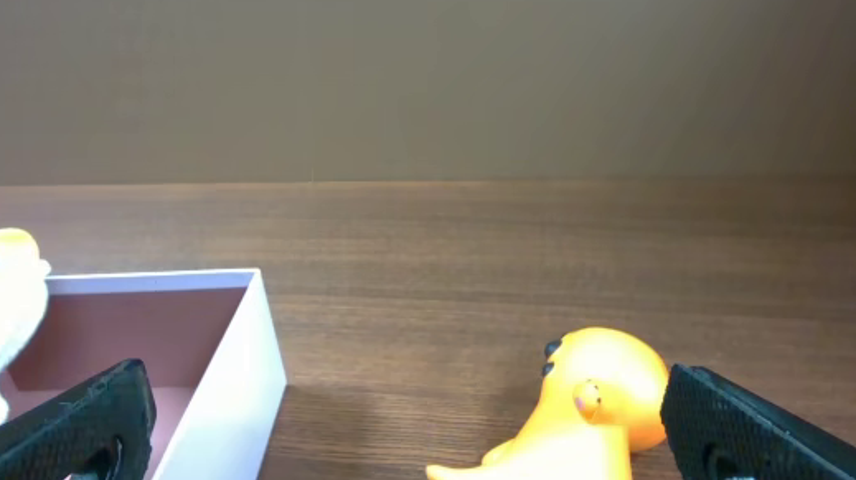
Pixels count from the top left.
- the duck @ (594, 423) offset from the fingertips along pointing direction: 102 millimetres
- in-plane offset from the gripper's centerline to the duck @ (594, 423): right: 76 millimetres / down: 122 millimetres
